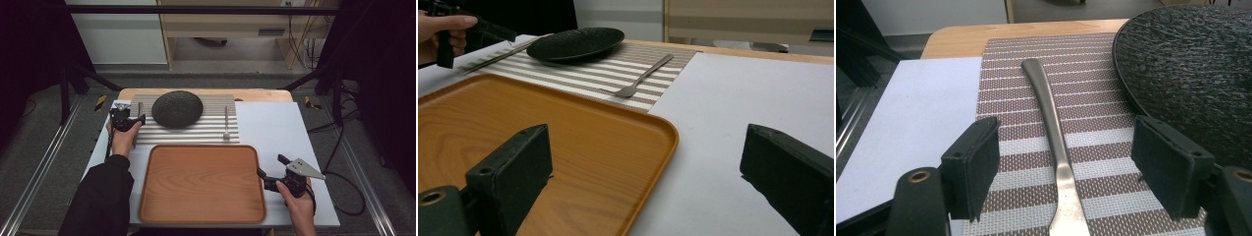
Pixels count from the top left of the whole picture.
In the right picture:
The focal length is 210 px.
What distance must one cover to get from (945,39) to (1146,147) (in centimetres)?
25.5

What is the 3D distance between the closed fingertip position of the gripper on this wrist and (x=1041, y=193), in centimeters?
3.9

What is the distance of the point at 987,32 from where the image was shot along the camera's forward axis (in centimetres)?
26.2

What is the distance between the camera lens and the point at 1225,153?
0.116 meters

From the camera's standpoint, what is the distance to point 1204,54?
0.618 feet

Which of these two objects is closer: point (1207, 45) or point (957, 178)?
point (957, 178)

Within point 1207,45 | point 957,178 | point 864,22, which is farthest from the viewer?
point 864,22

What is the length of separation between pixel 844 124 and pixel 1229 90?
1.229 meters

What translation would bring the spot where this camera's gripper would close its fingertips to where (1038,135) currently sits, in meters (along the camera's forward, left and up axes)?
(0.034, 0.014, -0.005)

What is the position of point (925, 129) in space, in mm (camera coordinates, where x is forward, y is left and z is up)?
(150, 84, -8)

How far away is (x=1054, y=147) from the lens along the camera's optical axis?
137 millimetres

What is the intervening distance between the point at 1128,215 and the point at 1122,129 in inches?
2.26

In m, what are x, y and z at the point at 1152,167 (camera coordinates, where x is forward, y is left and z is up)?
(0.081, -0.041, -0.019)

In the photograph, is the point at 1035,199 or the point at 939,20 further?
the point at 939,20

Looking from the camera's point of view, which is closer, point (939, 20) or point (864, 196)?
point (864, 196)

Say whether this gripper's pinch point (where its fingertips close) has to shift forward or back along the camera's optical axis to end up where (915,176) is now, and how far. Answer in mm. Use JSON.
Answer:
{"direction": "back", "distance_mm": 50}

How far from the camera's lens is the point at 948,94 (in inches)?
6.71

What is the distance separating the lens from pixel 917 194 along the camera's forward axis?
55mm

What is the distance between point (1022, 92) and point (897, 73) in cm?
11.4

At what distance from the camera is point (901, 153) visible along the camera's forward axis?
0.138 m

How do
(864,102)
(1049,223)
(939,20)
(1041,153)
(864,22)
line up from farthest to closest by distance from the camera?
1. (939,20)
2. (864,102)
3. (864,22)
4. (1041,153)
5. (1049,223)

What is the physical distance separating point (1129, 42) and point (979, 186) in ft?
0.548

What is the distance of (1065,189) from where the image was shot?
0.122 m

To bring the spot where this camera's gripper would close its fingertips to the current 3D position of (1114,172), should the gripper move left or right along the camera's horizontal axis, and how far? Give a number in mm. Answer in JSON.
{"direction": "right", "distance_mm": 34}

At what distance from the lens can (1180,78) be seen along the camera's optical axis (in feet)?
0.551

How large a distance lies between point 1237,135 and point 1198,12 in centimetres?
14.3

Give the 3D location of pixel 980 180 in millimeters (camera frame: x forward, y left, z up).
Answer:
(74, 22, -22)
